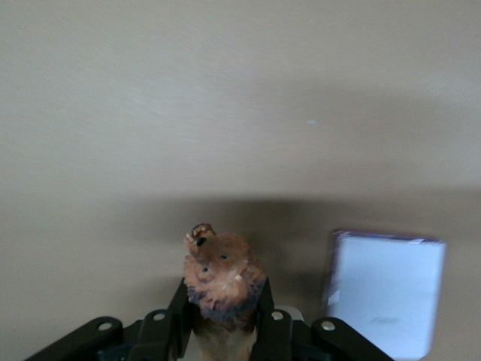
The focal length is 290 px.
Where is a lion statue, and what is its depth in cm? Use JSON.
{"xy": [222, 283], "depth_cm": 12.8}
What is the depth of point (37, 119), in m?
0.188
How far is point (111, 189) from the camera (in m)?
0.195
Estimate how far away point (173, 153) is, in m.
0.195
